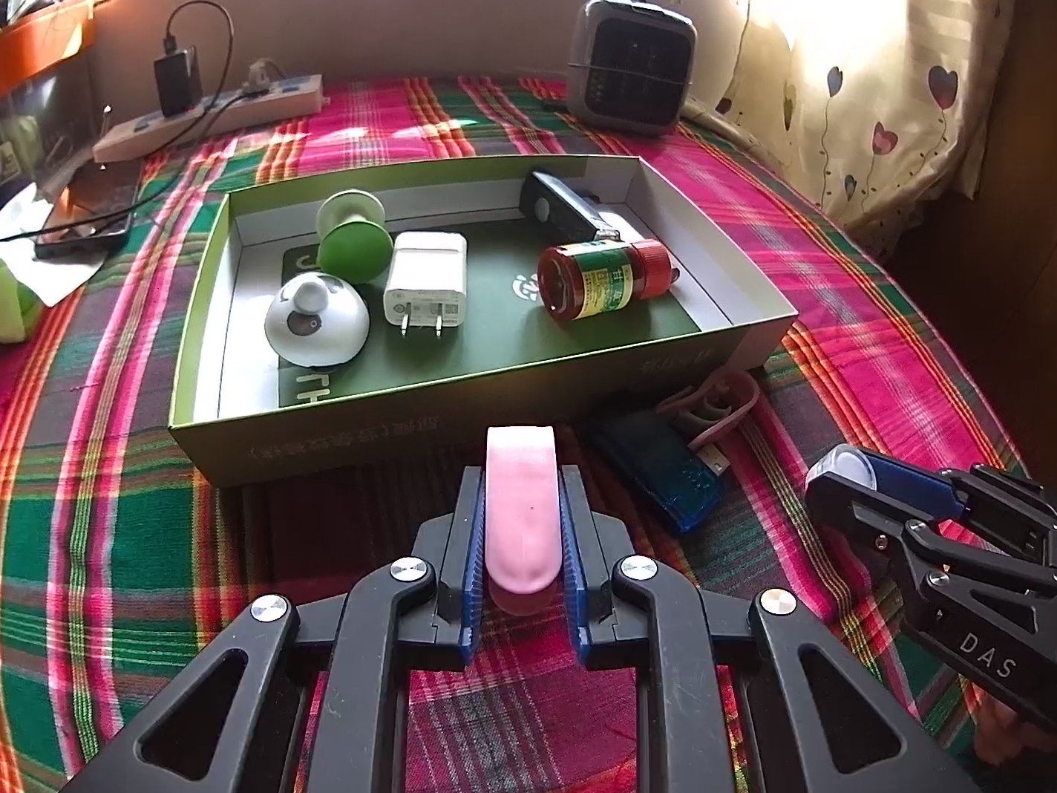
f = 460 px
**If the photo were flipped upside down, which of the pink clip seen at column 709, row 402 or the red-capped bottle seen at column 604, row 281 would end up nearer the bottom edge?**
the red-capped bottle

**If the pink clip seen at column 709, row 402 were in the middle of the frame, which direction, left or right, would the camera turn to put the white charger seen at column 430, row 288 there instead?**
left

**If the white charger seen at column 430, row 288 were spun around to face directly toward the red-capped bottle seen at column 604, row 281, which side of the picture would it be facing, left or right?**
right

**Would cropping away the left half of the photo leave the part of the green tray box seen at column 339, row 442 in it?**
no

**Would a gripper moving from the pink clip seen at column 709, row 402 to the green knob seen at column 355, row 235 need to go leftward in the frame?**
yes

